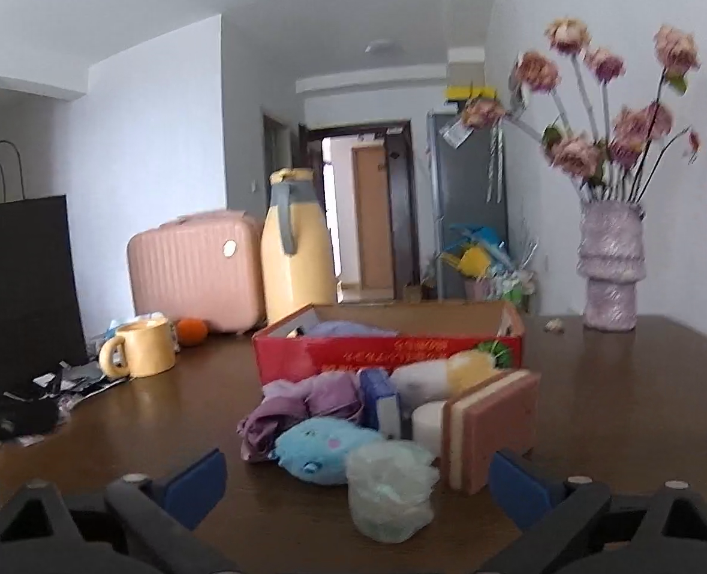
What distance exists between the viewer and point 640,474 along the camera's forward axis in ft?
0.946

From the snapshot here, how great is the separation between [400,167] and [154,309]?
440.6 centimetres

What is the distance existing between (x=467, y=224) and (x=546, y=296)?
1304 mm

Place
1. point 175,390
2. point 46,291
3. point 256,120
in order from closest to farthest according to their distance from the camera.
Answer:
point 175,390 < point 46,291 < point 256,120

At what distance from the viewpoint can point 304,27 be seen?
10.941ft

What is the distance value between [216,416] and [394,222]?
4709mm

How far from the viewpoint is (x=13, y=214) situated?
1.909 feet

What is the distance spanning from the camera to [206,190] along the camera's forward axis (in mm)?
3097

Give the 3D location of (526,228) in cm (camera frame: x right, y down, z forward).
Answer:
(103.0, -37.3, 253.8)

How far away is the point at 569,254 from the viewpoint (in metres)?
1.681

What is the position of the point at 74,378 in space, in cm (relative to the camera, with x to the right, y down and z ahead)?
(-42.1, 12.4, 56.8)

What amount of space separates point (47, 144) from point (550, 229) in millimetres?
4156

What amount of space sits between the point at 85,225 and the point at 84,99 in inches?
45.70

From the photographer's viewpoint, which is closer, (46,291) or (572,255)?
(46,291)

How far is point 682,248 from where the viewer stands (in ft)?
2.491

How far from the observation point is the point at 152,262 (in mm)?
878

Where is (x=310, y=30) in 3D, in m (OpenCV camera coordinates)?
(-0.375, -2.254, 3.424)

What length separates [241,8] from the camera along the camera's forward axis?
2.845 m

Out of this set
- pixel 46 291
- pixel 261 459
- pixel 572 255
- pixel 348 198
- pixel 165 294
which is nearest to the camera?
pixel 261 459

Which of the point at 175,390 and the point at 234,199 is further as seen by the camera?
the point at 234,199

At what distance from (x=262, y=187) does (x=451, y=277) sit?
1790 mm

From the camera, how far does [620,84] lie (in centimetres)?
96.3
